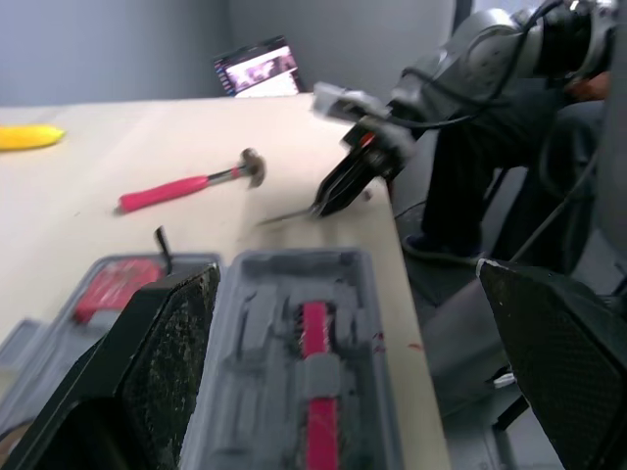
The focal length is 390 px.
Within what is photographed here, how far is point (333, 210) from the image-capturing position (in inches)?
15.80

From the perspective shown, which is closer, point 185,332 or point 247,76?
point 185,332

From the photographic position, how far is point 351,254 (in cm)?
32.4

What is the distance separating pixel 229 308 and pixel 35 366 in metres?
0.133

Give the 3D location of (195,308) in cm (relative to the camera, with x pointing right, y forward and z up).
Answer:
(-2.7, 8.4, -1.6)

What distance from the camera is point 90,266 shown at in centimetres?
32.9

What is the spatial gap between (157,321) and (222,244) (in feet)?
1.027

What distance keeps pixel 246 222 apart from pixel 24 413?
23.4cm

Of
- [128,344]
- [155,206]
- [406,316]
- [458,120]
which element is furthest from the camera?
[155,206]

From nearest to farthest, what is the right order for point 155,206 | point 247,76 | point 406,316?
point 406,316
point 155,206
point 247,76

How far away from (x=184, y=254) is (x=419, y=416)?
0.747ft

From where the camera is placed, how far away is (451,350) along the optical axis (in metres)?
0.422

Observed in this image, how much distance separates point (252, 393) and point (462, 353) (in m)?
0.264

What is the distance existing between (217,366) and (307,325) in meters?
0.066

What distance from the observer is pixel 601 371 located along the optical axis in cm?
6.1

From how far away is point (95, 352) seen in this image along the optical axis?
6.1 centimetres

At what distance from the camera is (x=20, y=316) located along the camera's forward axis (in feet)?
1.008

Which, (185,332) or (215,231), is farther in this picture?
(215,231)

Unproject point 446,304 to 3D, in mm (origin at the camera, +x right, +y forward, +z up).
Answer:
(149, 444, -77)

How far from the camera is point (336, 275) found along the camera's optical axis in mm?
319

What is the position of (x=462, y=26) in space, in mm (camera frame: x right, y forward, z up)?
(130, 339, 189)

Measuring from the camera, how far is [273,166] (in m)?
0.491

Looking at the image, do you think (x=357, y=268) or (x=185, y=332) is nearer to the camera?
(x=185, y=332)
